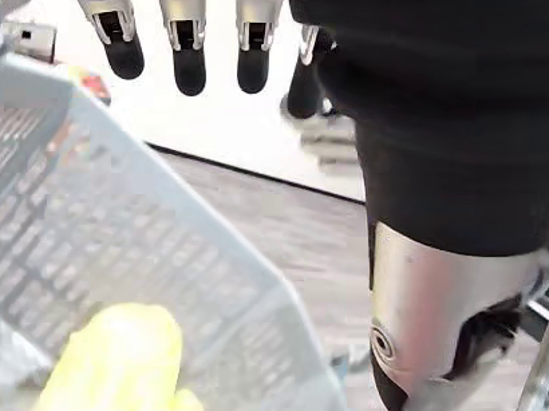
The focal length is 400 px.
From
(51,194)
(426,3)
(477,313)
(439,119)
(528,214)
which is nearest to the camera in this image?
(426,3)

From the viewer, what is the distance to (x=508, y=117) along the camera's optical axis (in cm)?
9.5

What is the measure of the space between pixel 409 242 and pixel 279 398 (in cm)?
20.3

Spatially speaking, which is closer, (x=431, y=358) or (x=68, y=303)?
(x=431, y=358)

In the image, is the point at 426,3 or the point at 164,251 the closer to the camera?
the point at 426,3

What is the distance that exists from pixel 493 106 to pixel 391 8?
0.110 feet

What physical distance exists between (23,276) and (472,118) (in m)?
0.34

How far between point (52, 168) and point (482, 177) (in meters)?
0.30

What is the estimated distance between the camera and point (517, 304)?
15.9 cm

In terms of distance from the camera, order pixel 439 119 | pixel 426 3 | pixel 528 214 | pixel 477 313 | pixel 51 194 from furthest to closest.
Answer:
pixel 51 194
pixel 477 313
pixel 528 214
pixel 439 119
pixel 426 3

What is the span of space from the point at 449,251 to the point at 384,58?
0.07 m

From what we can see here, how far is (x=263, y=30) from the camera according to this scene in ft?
0.60

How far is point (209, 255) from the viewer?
1.089ft

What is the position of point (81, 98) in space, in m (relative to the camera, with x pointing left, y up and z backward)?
(0.149, 0.083, -0.295)

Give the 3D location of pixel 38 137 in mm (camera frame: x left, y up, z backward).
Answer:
(178, 51, -286)

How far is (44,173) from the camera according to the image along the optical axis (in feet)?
0.99

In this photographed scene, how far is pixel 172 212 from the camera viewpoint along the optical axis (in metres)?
0.32

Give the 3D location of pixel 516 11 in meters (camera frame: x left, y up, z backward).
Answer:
(-0.042, 0.034, -0.074)

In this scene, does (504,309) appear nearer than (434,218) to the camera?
No

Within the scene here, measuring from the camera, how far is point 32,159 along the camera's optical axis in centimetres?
29.5

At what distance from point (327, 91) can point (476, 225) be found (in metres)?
0.06

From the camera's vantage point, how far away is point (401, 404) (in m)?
0.19

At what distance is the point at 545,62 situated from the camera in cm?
8.6
